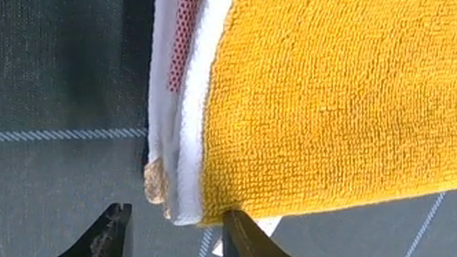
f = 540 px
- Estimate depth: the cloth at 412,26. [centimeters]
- 15 cm
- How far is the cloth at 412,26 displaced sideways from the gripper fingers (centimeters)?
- right: 7 cm
